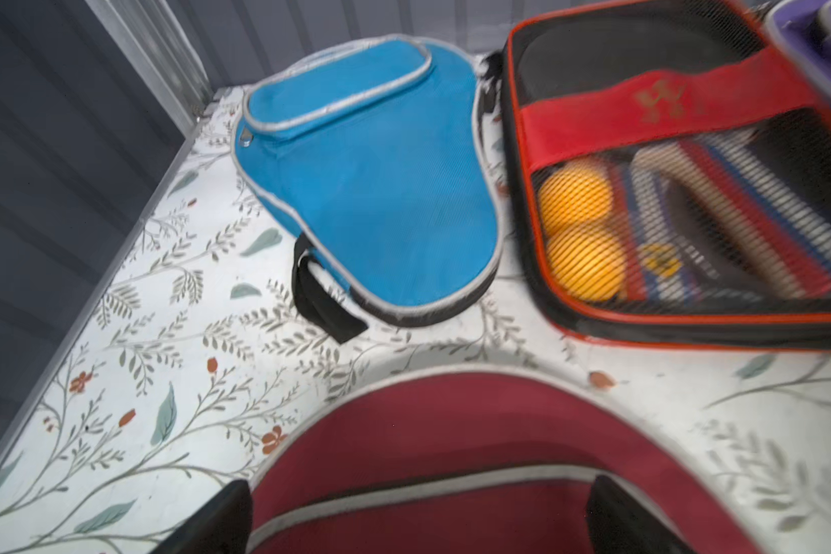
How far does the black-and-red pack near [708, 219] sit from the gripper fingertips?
0.183 m.
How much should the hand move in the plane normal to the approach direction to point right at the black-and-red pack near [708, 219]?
Right by 0.143 m / up by 0.047 m.
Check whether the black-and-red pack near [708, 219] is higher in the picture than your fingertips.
Yes.
